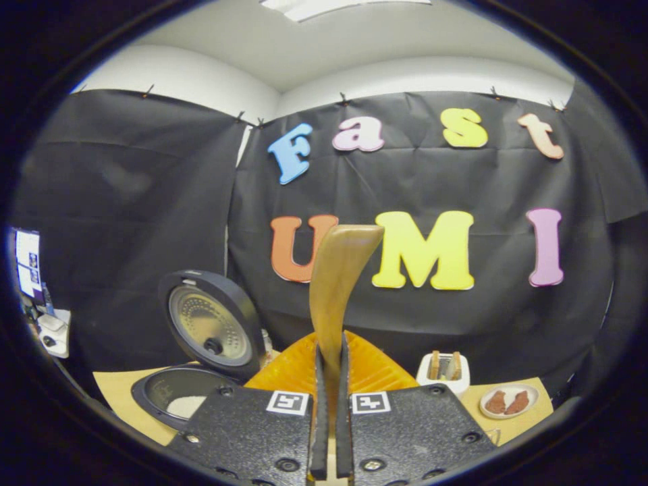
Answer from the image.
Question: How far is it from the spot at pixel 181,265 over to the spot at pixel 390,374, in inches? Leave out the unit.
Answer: 37.8

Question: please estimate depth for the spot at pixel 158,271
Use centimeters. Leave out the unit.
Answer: 70.3

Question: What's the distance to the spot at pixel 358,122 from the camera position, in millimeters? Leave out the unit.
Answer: 795

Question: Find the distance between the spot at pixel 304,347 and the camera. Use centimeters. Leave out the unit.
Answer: 10.2

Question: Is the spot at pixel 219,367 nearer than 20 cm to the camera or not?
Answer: No

